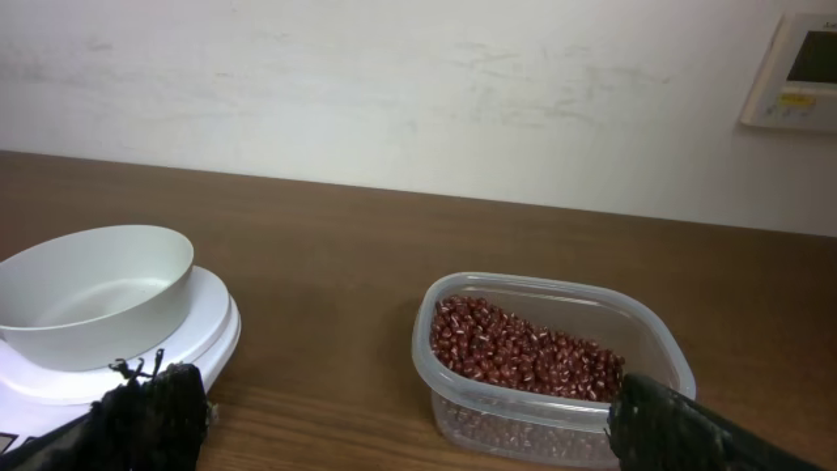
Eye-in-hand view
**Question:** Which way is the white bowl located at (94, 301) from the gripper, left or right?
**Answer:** left

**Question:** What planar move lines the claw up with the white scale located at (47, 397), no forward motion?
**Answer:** left: 21.8cm and down: 11.9cm

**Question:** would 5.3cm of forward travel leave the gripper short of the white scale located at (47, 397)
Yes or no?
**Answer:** yes

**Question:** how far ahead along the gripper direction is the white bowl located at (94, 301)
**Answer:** 19.2cm

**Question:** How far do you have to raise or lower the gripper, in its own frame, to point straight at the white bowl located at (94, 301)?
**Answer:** down: 10.5cm

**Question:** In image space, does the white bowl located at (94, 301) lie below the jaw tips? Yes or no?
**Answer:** no

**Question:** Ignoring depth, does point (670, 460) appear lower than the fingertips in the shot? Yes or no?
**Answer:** yes

